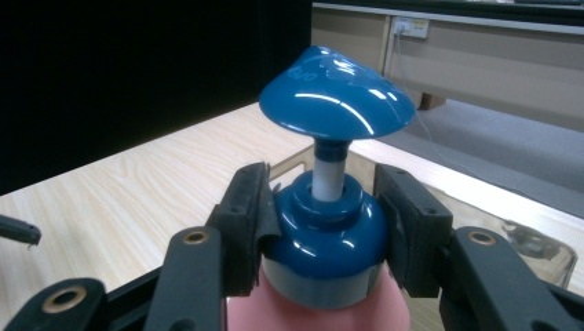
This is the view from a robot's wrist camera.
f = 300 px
Q1. which is nearer, pixel <284, 48> or pixel <528, 152>
Reply in plain English.
A1. The nearer one is pixel <284, 48>.

Q2. camera to pixel <452, 261> distance pls
Reply in plain English.
A2. I'd say 0.2ft.

Q3. How far away does pixel <457, 139> sit from the point where this was shot? Reply in plain English.
A3. Maybe 6.2ft.

